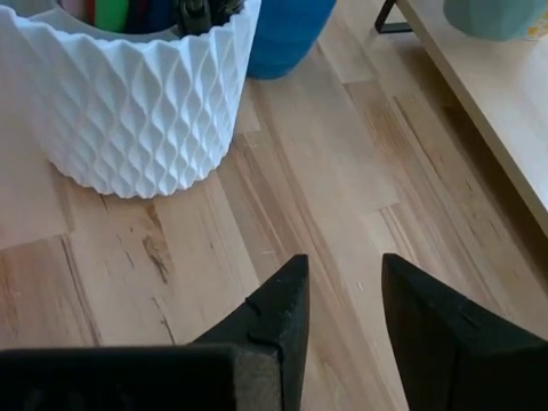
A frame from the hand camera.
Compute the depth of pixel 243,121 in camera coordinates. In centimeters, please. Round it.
It's 28 cm away.

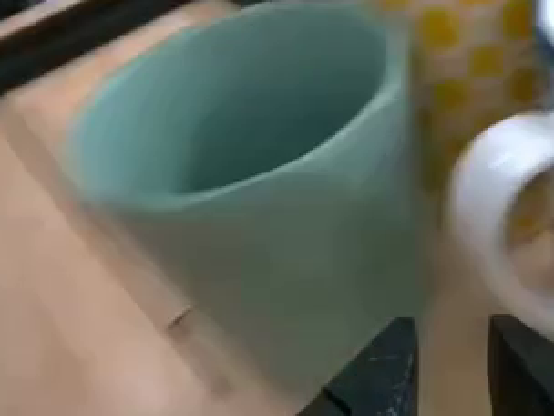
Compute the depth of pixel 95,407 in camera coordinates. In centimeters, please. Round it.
It's 28 cm away.

